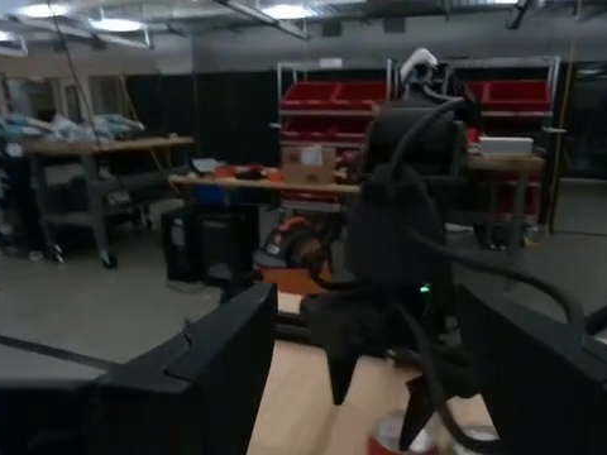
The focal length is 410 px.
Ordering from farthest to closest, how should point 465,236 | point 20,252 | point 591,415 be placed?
point 20,252, point 465,236, point 591,415

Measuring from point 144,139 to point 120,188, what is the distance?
0.493 metres

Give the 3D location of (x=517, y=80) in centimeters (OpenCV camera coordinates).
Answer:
(195.9, -134.6, 359.3)

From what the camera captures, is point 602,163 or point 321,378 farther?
point 602,163

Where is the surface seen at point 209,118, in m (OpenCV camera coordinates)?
(-1.014, -1.190, 4.554)

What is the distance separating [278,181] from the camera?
286.0cm

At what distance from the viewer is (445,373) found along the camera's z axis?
0.284m

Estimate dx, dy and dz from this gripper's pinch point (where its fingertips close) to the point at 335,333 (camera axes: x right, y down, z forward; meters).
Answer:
(0.006, 0.059, 0.196)

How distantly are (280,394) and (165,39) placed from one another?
5191mm

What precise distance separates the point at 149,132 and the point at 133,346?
266.6 cm

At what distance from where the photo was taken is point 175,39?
4884 millimetres

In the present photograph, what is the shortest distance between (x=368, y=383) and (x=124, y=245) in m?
3.713

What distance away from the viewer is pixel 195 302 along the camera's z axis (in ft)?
9.026

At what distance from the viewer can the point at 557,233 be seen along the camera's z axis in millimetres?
3804

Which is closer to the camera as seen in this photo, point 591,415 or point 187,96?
point 591,415

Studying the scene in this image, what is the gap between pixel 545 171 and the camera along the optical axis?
355.2cm

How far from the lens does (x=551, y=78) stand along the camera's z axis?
3.509 meters

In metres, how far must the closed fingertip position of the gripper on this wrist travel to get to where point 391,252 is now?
0.174

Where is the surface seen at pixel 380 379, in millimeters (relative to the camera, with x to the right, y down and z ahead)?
(117, 231, 610)

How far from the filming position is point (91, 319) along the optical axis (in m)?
2.550

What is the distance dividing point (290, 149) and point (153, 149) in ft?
5.452

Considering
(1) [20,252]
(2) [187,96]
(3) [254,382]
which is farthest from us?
(2) [187,96]

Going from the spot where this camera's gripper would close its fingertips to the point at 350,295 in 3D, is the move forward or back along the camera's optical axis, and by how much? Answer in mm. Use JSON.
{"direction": "forward", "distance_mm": 203}

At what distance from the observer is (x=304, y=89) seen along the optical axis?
13.778 ft

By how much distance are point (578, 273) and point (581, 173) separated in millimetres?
2583

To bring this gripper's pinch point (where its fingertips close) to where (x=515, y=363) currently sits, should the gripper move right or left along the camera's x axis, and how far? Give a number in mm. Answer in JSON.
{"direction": "right", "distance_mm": 23}

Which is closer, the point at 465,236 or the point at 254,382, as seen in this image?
the point at 254,382
